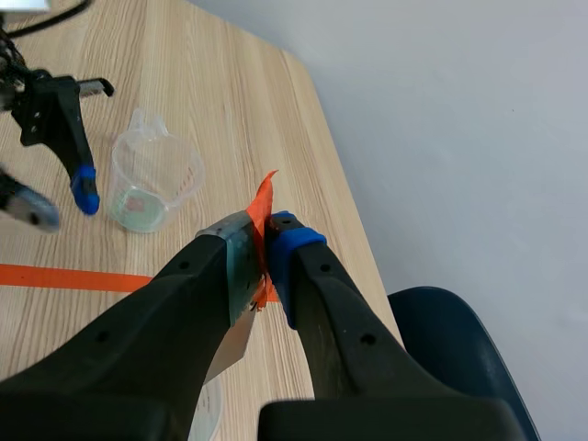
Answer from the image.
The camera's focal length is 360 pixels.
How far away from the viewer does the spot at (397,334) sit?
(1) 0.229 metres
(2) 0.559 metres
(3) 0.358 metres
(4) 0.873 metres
2
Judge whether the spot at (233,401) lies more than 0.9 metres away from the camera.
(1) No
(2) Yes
1
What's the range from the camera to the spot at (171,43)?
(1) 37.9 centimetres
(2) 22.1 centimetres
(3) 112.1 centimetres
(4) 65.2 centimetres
4
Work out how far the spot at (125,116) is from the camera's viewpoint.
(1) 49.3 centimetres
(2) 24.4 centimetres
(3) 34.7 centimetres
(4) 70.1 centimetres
1
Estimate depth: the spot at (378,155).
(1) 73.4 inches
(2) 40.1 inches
2
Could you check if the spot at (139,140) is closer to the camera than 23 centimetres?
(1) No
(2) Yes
1
